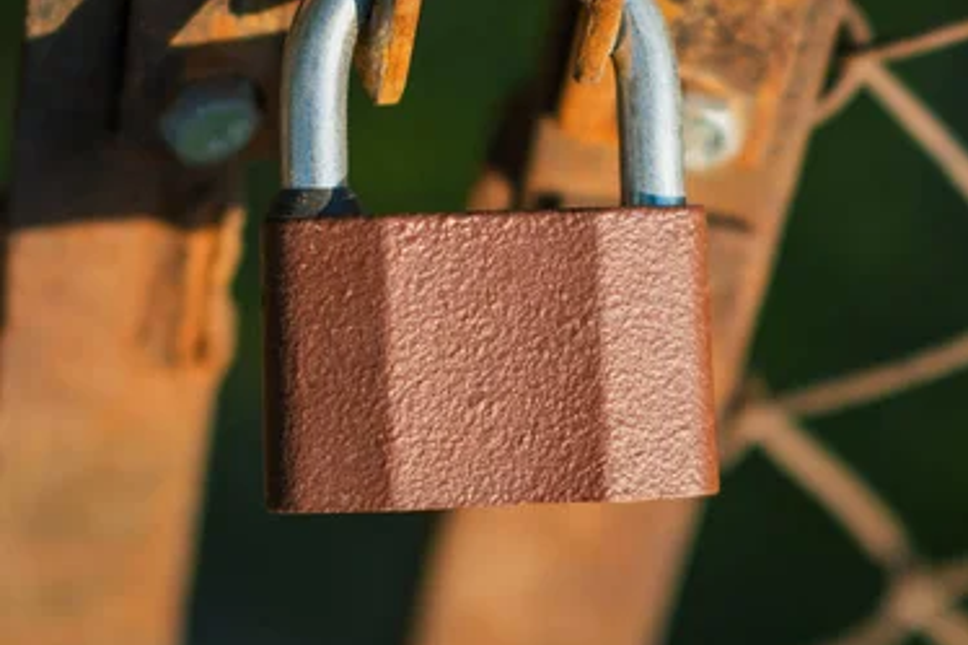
> How far does the bolt at pixel x=210, y=120 lie from the point of view of this shot?
0.373 metres
> How far does the padlock lie from the point of view of this shot?
0.347 metres
> If I drew a straight line from the bolt at pixel x=210, y=120 to the padlock at pixel x=482, y=286, how long would it be?
0.055 metres
> Ignore everything else; how wide is the bolt at pixel x=210, y=120?
0.014 metres
